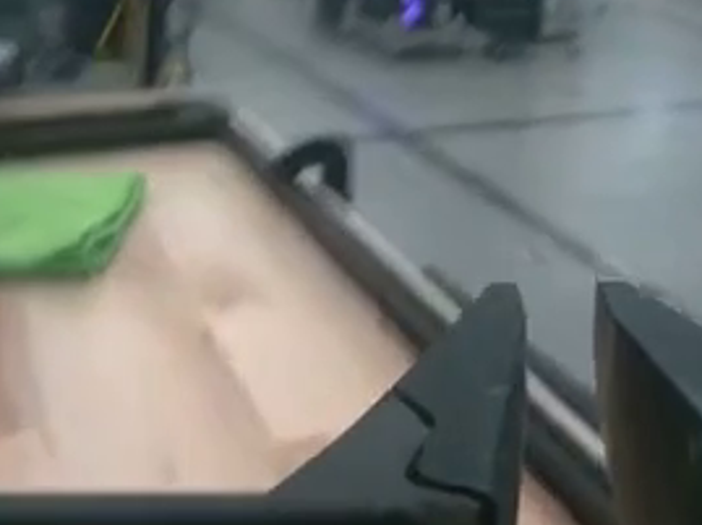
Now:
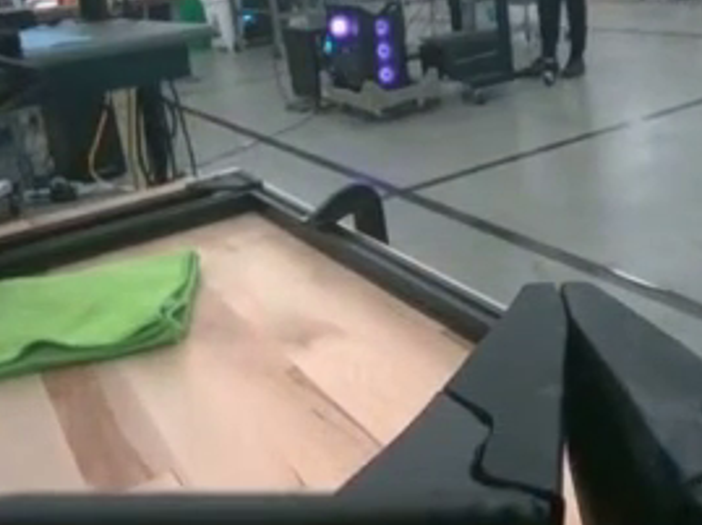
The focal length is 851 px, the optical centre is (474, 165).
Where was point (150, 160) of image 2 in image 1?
[146, 59]
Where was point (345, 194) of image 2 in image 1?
[313, 145]
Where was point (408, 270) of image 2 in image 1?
[357, 242]
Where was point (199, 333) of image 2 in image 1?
[121, 269]
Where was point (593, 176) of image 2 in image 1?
[596, 157]
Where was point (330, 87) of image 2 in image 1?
[354, 17]
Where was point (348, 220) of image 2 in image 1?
[314, 170]
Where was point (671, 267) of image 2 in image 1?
[656, 264]
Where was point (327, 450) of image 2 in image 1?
[213, 438]
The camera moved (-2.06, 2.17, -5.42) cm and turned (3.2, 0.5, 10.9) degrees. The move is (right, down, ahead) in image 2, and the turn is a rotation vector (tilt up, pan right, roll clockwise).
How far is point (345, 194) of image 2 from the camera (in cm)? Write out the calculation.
Same point in image 1: (313, 145)
Lens distortion: small
With the camera's turn undone = (313, 145) rotated by (-3.2, -0.5, -10.9) degrees = (309, 224)
Parallax in x = 309 - 345 = -36 px
Pixels from centre = 309 - 474 = -165 px
Depth = (focal length * move right - pixels from centre * move ahead) / parallax = (851 * (-2.06) - (-165) * (-5.42)) / (-36) = (-1753.06 - 894.3) / (-36) = -2647.36 / (-36) = 73.5 cm
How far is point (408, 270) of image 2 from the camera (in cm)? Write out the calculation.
Same point in image 1: (357, 242)
Lens distortion: small
With the camera's turn undone = (357, 242) rotated by (-3.2, -0.5, -10.9) degrees = (370, 312)
Parallax in y = 312 - 270 = 42 px
Pixels from centre = 312 - 165 = 147 px
Depth = (focal length * move down - pixels from centre * move ahead) / parallax = (851 * 2.17 - 147 * (-5.42)) / 42 = (1846.67 - (-796.74)) / 42 = 2643.41 / 42 = 62.9 cm
